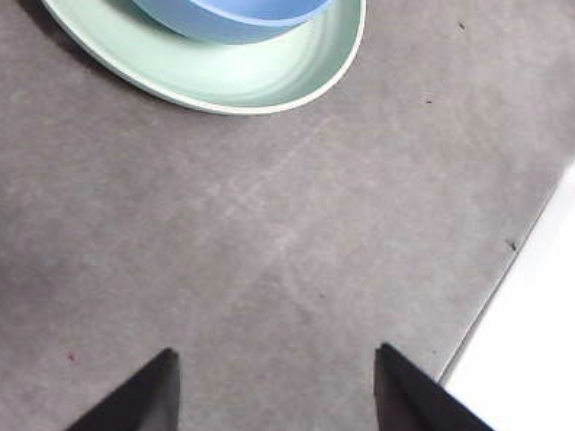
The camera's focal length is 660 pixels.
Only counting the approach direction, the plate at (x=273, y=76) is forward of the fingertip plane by 10in.
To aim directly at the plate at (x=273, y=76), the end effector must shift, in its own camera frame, up.
